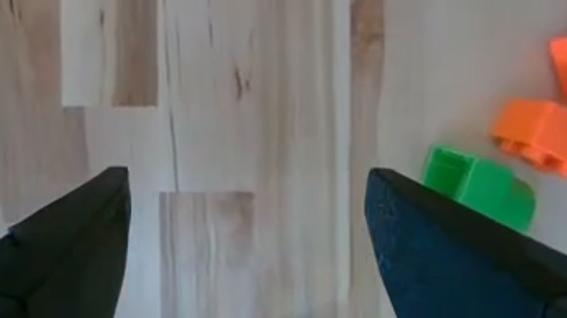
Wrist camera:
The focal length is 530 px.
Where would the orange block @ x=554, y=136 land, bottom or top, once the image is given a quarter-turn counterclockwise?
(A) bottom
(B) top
B
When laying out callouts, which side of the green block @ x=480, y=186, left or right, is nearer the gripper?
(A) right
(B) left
B
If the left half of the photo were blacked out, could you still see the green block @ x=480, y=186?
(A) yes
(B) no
A
